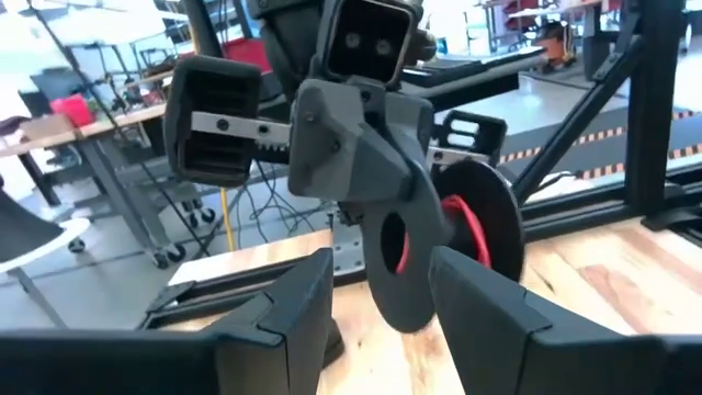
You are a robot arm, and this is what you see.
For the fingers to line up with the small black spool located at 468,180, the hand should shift 4 cm right.
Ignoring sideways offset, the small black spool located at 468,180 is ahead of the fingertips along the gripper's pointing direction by 4 cm.
